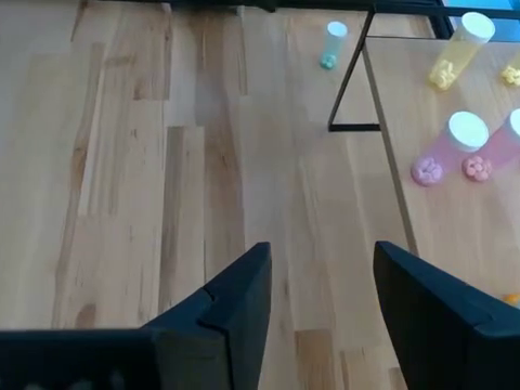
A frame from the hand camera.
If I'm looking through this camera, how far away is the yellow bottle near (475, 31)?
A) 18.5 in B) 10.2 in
B)
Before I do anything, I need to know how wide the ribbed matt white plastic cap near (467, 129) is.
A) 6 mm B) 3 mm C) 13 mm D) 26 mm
D)
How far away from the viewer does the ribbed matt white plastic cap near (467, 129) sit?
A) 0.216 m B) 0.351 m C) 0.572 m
A)
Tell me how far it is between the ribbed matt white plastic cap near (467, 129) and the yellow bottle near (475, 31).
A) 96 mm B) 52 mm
A)
